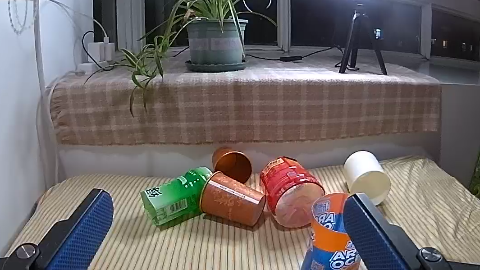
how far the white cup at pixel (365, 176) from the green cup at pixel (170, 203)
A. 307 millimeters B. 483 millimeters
A
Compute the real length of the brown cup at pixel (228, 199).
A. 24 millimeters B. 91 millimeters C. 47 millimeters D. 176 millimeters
B
